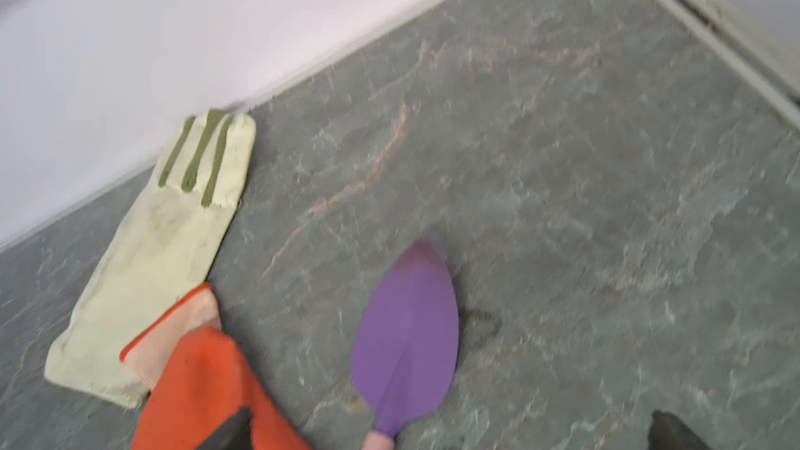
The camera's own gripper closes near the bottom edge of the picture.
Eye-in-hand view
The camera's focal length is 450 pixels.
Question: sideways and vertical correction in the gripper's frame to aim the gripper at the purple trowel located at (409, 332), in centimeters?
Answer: left by 2.2, down by 11.8

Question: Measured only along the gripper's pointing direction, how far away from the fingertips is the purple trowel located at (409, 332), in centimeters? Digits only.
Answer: 15.0

